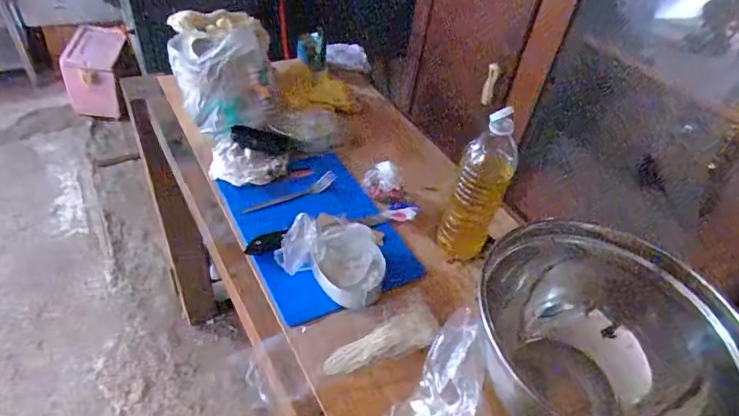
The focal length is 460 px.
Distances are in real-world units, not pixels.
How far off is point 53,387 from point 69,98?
1351 mm

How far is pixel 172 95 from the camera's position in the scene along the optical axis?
86.9 centimetres

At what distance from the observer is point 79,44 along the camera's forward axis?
80.21 inches

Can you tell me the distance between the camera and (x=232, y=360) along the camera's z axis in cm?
152.6

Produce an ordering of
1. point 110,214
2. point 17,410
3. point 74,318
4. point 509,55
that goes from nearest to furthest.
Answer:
1. point 509,55
2. point 17,410
3. point 74,318
4. point 110,214

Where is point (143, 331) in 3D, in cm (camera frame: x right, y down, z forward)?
(-78.9, 43.1, 161.2)

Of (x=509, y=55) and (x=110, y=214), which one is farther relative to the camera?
(x=110, y=214)

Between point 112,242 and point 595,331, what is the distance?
1788 millimetres

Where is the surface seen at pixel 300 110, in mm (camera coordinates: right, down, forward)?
(-139, -198, 937)

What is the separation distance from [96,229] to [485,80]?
63.12 inches

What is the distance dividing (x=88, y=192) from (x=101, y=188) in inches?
2.22

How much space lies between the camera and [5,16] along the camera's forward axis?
7.041ft

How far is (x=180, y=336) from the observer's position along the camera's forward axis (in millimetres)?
1616

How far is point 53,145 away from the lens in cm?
216.4

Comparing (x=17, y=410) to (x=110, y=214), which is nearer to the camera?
(x=17, y=410)

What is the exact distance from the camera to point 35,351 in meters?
1.504

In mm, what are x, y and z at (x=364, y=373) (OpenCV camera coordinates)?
(-6, 217, 606)

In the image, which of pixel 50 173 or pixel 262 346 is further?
pixel 50 173

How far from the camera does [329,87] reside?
3.279ft

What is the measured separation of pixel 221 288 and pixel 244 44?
0.950 metres

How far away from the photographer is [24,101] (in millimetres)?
2121

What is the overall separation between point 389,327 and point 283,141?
424mm

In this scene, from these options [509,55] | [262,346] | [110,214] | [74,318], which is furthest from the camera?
[110,214]
